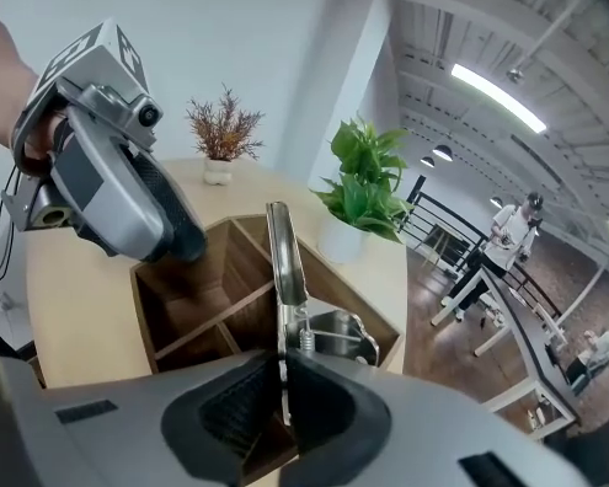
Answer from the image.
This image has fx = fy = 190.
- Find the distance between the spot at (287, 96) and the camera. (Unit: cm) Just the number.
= 111.8
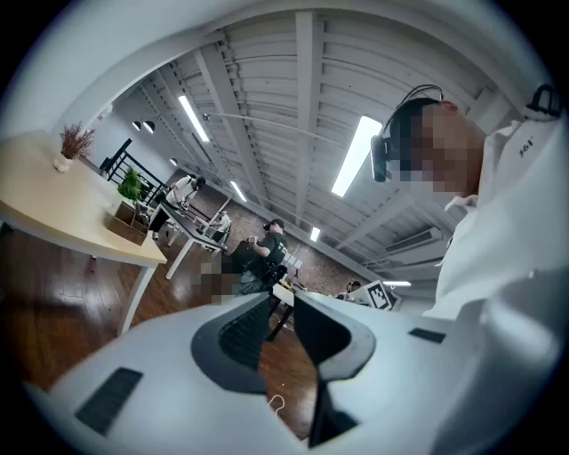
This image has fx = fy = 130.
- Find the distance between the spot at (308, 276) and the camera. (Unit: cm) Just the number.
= 470.6
